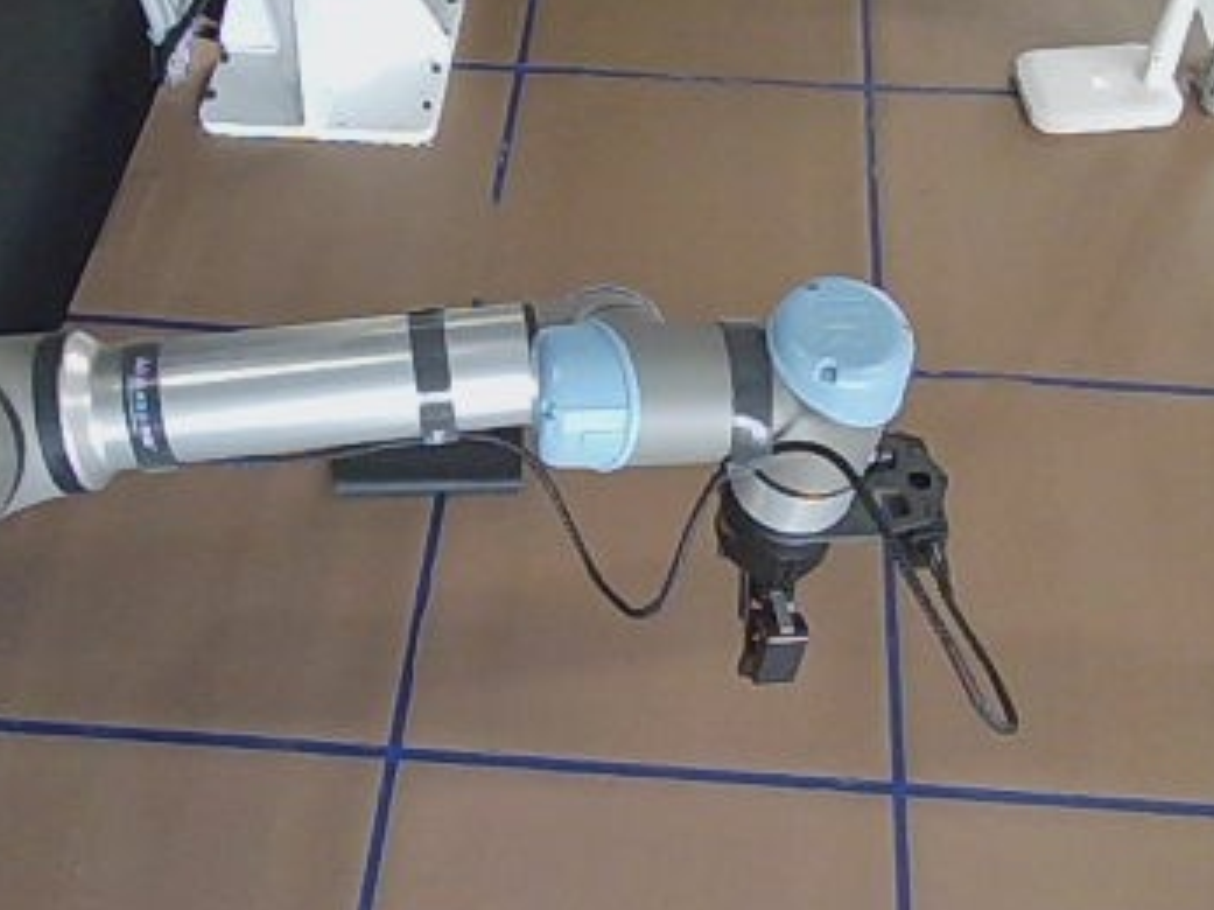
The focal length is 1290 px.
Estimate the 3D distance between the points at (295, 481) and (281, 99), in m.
0.491
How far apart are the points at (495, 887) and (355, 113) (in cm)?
83.8
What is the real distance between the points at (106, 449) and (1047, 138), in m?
1.062
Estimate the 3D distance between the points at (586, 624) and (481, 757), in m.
0.139
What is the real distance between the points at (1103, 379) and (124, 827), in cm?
93.6
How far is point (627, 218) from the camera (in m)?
1.349
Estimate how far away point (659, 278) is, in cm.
130.4
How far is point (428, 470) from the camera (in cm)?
115.1
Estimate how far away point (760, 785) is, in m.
1.007
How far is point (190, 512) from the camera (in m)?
1.150
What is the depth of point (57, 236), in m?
1.445
